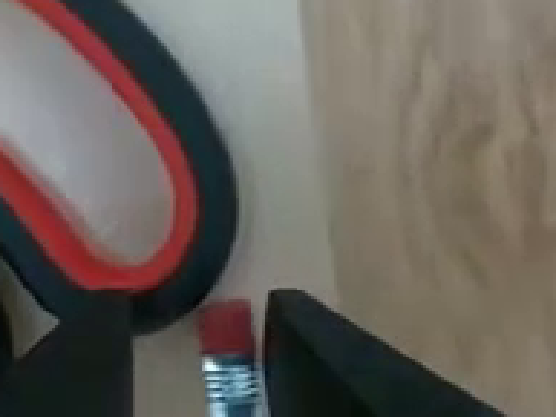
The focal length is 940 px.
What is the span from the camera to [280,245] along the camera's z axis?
0.388 feet

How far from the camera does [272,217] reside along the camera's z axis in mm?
118

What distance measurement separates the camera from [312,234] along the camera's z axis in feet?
0.39

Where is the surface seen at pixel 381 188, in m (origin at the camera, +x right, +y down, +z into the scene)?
(0.012, -0.003, 0.119)

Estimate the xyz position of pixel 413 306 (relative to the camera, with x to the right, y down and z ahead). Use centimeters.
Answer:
(1.6, 1.2, 11.9)

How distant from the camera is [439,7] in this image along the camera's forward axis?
11.9cm

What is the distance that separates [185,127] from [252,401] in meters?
0.03

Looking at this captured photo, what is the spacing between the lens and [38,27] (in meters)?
0.12

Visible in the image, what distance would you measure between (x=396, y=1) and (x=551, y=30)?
1.9 cm

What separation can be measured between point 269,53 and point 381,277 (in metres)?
0.03

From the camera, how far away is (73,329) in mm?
92

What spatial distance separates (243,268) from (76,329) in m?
0.03

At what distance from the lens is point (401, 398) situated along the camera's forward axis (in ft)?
0.26

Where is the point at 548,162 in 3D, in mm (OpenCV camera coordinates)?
(32, -6, 120)

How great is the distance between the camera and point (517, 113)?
0.393 ft

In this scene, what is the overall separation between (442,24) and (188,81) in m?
0.03

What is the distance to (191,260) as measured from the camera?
112mm

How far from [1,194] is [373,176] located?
0.05 m
